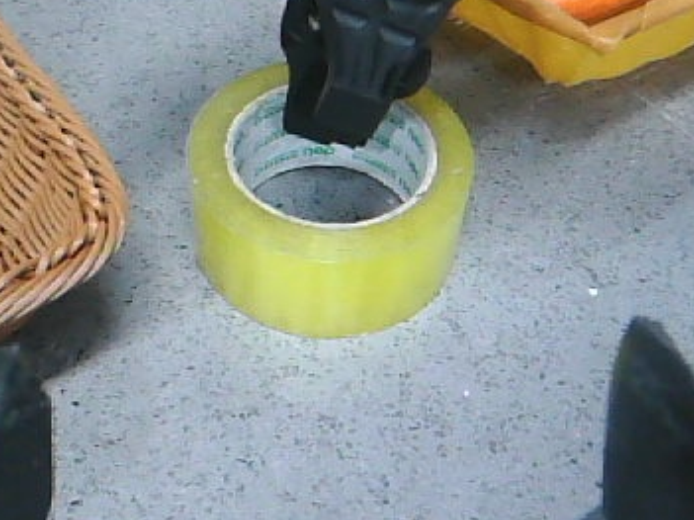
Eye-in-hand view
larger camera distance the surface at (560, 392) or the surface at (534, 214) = surface at (534, 214)
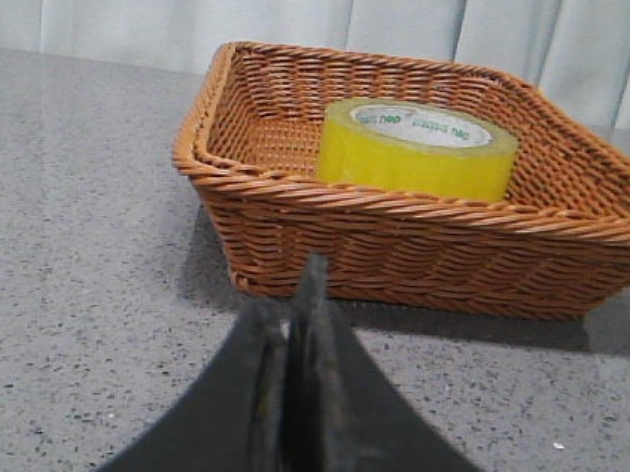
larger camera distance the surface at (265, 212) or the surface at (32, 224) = surface at (32, 224)
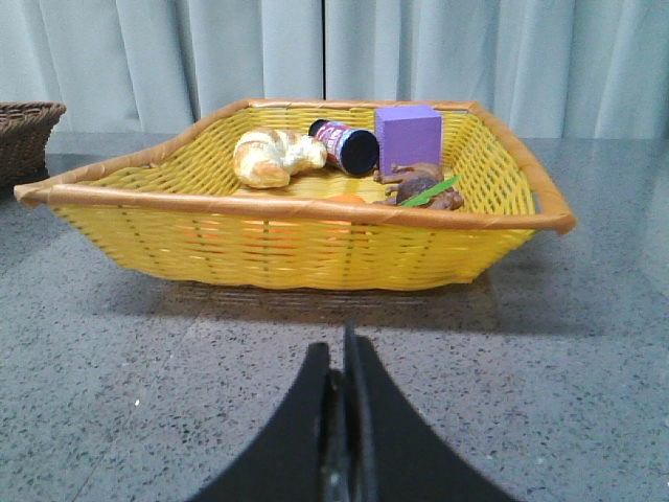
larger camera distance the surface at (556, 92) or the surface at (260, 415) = surface at (556, 92)
